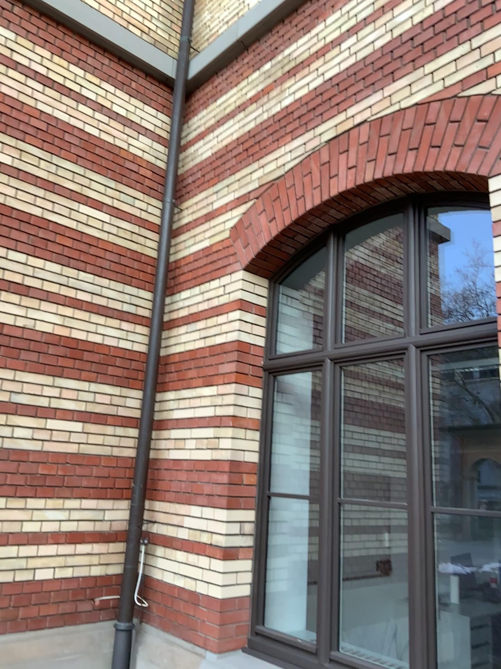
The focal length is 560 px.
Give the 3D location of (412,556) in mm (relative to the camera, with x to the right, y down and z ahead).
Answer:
(771, 1084, 2631)

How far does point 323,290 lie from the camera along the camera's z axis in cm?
342

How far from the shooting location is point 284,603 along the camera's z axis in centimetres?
372

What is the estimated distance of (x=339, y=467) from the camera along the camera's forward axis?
321 centimetres

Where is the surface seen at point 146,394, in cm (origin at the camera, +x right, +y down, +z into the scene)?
(-74, 48, 400)

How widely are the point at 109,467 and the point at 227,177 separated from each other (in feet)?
7.34

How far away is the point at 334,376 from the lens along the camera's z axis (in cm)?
325

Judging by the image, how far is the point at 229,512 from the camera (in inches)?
133

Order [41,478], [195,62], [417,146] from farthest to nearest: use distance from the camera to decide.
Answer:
[195,62] > [41,478] > [417,146]

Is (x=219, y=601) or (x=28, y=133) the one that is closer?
(x=219, y=601)

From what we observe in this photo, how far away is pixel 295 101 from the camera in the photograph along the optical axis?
3.67 metres

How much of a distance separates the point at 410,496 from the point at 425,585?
0.40m

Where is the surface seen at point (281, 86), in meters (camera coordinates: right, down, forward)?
(0.22, -1.65, 3.81)

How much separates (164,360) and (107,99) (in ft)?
6.84

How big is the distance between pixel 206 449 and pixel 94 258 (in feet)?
5.29

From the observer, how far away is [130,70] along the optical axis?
4.50 m

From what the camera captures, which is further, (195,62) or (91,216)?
(195,62)

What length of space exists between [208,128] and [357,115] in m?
1.64

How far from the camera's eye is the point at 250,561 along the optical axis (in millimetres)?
3344

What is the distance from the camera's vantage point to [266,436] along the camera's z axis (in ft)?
12.1

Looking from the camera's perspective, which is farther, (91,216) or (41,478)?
(91,216)

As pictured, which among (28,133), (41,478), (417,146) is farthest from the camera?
(28,133)

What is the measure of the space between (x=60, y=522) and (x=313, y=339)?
6.79 ft
